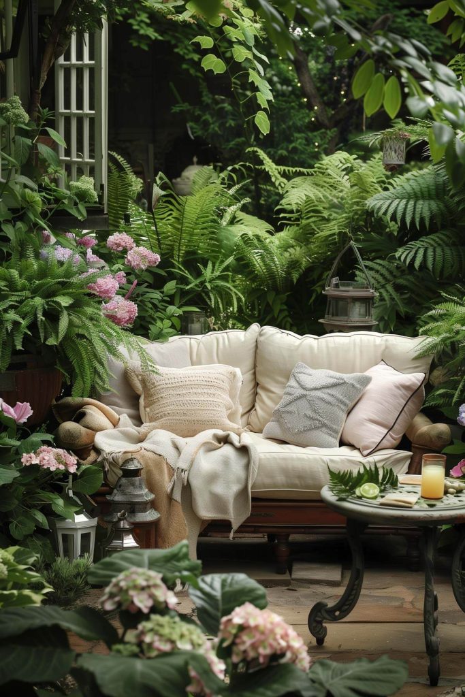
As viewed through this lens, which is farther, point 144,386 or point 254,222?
point 254,222

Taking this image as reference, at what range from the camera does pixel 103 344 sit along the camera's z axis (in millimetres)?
3373

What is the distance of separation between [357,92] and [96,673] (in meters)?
0.82

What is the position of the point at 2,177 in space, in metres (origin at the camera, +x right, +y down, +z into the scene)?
(-1.04, -0.77, 3.79)

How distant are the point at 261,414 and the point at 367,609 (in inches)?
44.4

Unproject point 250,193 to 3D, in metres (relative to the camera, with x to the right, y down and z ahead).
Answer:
(0.18, -1.51, 8.15)

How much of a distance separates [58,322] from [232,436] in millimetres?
843

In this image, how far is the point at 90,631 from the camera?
3.98 ft

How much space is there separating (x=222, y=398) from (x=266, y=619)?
99.4 inches

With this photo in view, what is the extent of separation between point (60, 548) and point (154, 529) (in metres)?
0.37

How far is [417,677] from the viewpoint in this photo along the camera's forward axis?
253 cm

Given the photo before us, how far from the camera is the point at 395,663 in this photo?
135 cm

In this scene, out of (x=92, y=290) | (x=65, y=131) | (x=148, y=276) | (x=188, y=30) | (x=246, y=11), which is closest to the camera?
(x=246, y=11)

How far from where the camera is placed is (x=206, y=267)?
488 centimetres

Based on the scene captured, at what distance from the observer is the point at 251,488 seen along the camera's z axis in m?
3.37

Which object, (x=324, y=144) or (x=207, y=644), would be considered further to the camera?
(x=324, y=144)

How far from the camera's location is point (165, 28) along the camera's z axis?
26.5 ft

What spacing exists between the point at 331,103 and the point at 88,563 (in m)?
6.87

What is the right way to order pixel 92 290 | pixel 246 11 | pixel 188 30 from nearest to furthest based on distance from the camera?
pixel 246 11 → pixel 92 290 → pixel 188 30

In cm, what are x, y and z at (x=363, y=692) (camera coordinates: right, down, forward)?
(20, 53, 129)

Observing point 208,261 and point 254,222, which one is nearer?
point 208,261

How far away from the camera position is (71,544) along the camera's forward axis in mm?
3121

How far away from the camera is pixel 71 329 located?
326 centimetres
